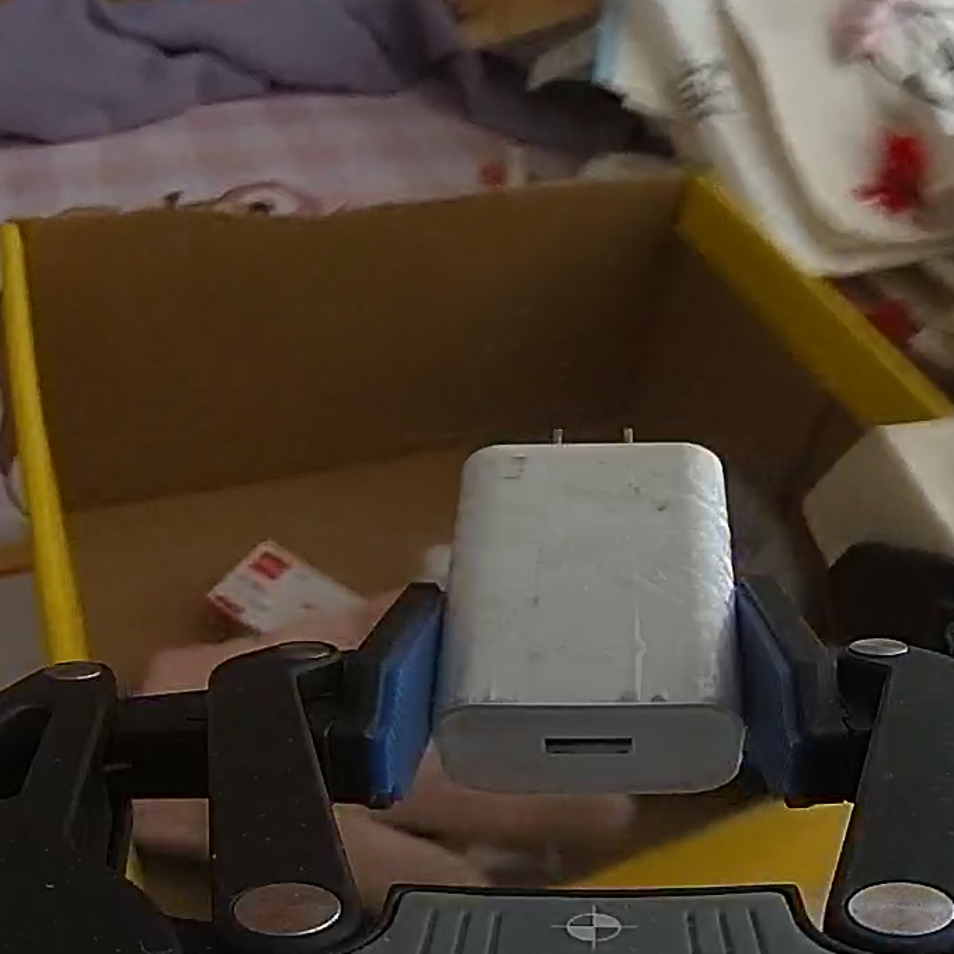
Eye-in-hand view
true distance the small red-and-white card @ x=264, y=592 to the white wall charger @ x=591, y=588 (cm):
19.8
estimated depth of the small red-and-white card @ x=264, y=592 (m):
0.295
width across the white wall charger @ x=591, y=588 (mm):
36
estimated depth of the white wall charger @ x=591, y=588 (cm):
12.8
